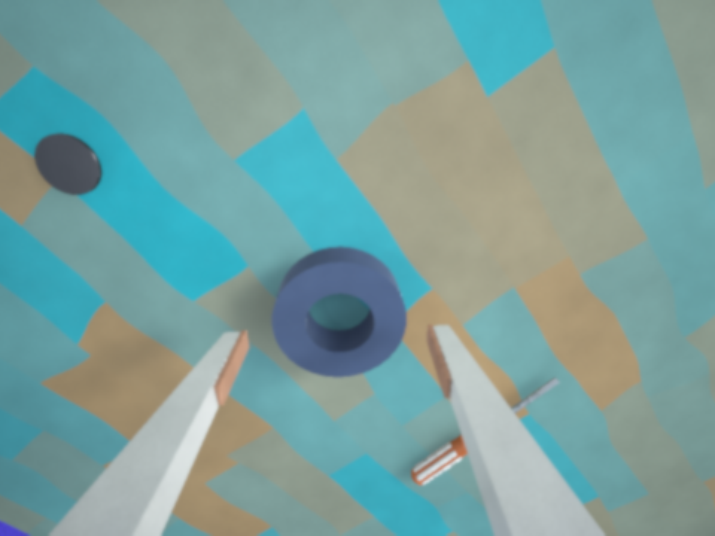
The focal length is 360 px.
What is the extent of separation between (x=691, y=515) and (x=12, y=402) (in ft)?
1.537

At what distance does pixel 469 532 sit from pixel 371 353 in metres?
0.199

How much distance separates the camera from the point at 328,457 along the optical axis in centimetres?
23.0

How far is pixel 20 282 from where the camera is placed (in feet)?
0.559

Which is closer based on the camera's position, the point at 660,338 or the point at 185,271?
the point at 185,271

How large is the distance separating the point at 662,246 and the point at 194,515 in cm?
32.4

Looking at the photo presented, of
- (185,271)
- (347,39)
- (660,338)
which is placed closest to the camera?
(347,39)

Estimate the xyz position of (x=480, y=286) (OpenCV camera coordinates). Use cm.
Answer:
(6.3, 1.0, 18.6)

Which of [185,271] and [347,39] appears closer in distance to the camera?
[347,39]

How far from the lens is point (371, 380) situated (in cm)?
20.7

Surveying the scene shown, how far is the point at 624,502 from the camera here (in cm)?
26.7

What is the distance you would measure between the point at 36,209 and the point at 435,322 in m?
0.192

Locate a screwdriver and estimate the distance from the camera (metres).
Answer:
(458, 448), 0.220 metres

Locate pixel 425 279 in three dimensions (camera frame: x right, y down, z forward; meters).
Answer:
(0.034, 0.006, 0.182)

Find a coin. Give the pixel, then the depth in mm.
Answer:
(67, 164), 149 mm

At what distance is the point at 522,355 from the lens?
8.10 inches

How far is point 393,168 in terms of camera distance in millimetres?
159

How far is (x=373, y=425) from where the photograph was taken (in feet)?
0.724

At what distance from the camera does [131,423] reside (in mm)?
209
